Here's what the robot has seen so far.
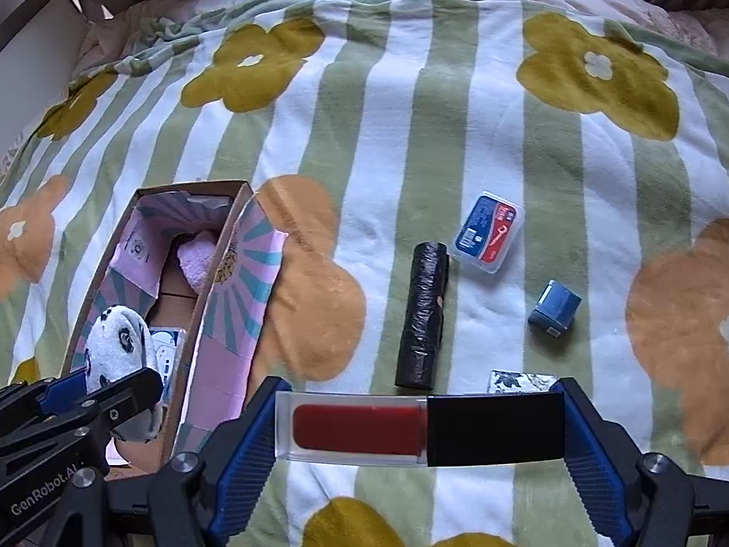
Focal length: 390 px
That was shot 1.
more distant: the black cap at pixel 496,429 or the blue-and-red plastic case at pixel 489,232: the blue-and-red plastic case
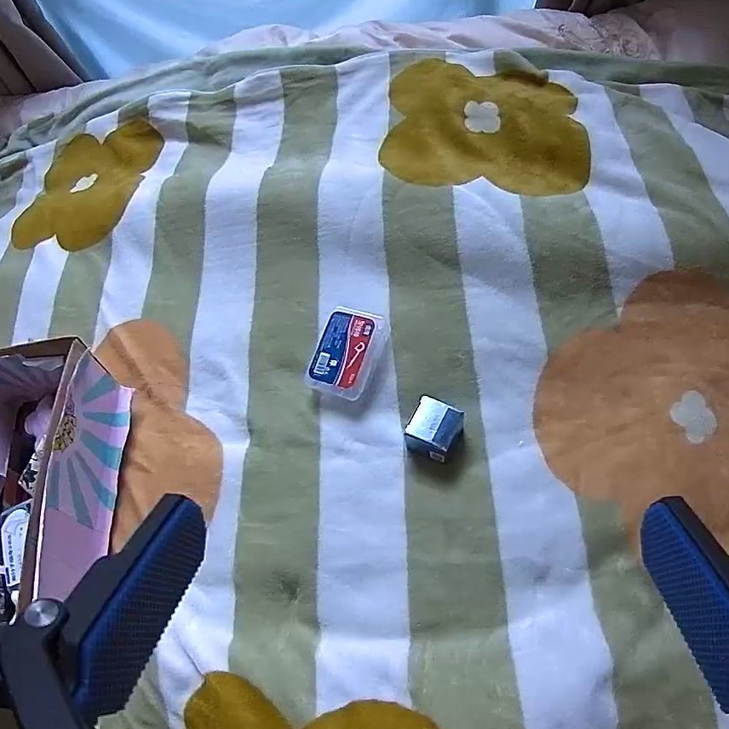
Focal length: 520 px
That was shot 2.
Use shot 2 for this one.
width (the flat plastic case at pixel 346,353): 6 cm
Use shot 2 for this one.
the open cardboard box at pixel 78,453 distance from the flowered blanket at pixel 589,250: 50 cm
